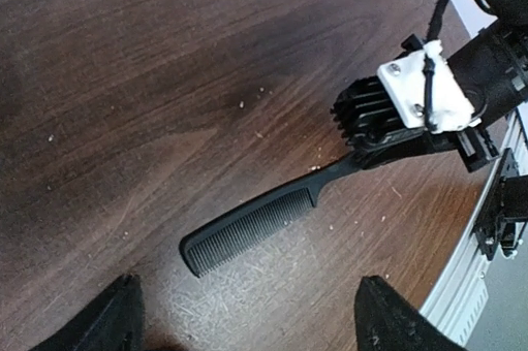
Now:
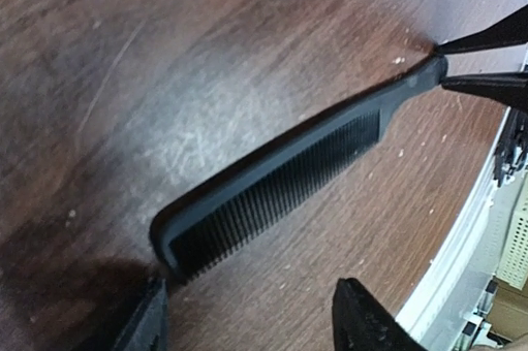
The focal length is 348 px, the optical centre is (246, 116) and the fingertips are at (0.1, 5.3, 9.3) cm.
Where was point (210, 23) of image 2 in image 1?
[186, 157]
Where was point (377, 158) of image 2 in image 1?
[308, 227]
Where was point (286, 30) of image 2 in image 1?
[226, 158]
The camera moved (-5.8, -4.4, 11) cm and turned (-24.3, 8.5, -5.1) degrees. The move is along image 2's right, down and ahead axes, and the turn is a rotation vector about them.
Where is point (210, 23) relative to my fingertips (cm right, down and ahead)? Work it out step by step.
In image 1: (186, 157)
Lens distortion: small
With the camera's turn undone = (186, 157) rotated by (24.3, -8.5, 5.1) degrees = (129, -4)
Parallax in x = 129 - 210 = -81 px
Pixels from centre = 129 - 246 = -117 px
Depth = (focal length * move right - pixels from centre * move ahead) / parallax = (348 * (-5.8) - (-117) * 11) / (-81) = (-2018.4 - (-1287)) / (-81) = -731.4 / (-81) = 9.0 cm
Right of the camera = (x - centre x) * depth / focal length = (210 - 246) * 9.0 / 348 = -0.9 cm
Down from the camera = (y - centre y) * depth / focal length = (23 - 116) * 9.0 / 348 = -2.4 cm
From the fingertips = (right, down, depth) - fingertips = (-0.9, -2.4, 9.0) - (0.1, 5.3, 9.3) = (-1.0, -7.7, -0.3) cm
Between the fingers? no
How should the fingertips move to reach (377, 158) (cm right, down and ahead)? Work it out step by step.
In image 1: (308, 227)
Lens distortion: small
With the camera's turn undone = (308, 227) rotated by (24.3, -8.5, 5.1) degrees = (250, 78)
Parallax in x = 250 - 377 = -127 px
Pixels from centre = 250 - 246 = 4 px
Depth = (focal length * move right - pixels from centre * move ahead) / parallax = (348 * (-5.8) - 4 * 11) / (-127) = (-2018.4 - 44) / (-127) = -2062.4 / (-127) = 16.2 cm
Right of the camera ~ 6.4 cm
Down from the camera ~ 2.1 cm
From the fingertips = (right, down, depth) - fingertips = (6.4, 2.1, 16.2) - (0.1, 5.3, 9.3) = (6.3, -3.2, 6.9) cm
Between the fingers? no
